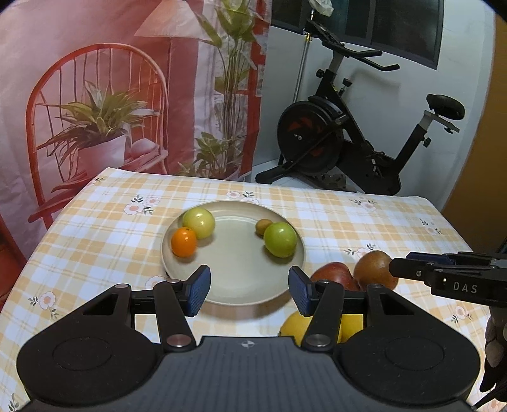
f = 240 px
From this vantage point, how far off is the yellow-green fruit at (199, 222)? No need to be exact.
325 mm

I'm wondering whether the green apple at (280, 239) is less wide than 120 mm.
yes

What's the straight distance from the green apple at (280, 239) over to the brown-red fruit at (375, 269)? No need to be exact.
136 mm

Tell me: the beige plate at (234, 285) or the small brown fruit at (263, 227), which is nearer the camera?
the beige plate

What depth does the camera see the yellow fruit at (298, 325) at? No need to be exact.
208 mm

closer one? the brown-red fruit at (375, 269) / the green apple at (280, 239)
the brown-red fruit

